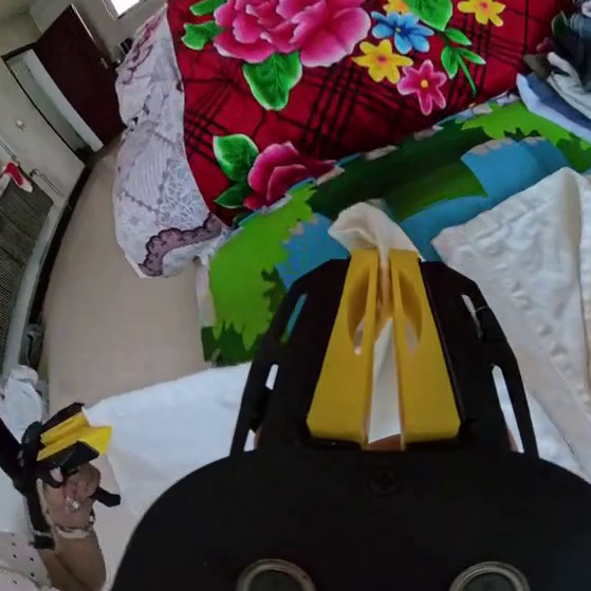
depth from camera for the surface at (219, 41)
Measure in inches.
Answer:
12.9 inches
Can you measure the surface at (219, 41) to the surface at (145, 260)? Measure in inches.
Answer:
12.5 inches
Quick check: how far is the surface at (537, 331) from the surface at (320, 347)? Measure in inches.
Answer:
7.7 inches
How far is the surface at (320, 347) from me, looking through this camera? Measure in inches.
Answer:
3.2 inches
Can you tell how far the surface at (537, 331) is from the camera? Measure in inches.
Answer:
6.8 inches
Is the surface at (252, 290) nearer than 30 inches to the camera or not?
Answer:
Yes
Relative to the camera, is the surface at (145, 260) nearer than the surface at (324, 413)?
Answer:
No
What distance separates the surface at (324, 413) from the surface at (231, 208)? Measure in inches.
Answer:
13.0 inches
